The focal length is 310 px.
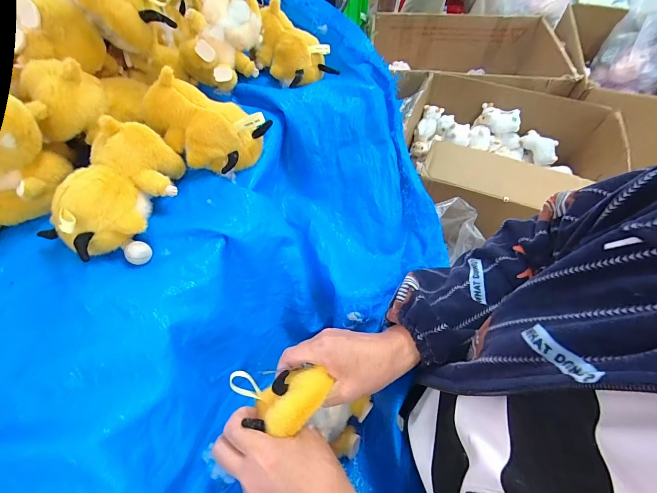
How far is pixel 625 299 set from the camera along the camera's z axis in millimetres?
177

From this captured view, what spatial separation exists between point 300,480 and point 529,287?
0.761 feet

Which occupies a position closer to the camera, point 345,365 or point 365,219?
point 345,365

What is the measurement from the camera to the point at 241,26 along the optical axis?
459mm

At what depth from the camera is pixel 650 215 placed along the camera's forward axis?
0.607ft

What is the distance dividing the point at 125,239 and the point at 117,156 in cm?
8.8

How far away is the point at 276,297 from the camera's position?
43.5cm

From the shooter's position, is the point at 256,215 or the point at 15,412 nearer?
the point at 15,412

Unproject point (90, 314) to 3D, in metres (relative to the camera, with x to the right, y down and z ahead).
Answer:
(-0.221, 0.063, 0.290)

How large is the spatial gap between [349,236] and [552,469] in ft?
1.24

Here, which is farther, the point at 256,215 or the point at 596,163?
the point at 596,163

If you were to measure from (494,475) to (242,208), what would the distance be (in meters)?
0.33

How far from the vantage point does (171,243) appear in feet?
1.11

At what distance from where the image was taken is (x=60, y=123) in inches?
13.46

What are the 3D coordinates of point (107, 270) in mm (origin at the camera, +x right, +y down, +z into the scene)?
(-224, 24, 317)

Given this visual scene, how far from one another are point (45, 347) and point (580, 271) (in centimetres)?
43.0

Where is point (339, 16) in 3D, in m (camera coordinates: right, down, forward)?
(0.018, -0.382, 0.520)

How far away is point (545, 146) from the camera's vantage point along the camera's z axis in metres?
1.01

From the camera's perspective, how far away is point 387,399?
335mm

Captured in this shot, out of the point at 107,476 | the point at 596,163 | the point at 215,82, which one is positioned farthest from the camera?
the point at 596,163

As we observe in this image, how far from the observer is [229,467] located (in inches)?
9.95

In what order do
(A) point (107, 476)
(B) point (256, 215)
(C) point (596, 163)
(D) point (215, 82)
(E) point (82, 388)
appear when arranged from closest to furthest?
(A) point (107, 476), (E) point (82, 388), (B) point (256, 215), (D) point (215, 82), (C) point (596, 163)

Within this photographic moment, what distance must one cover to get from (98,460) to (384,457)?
0.26 metres
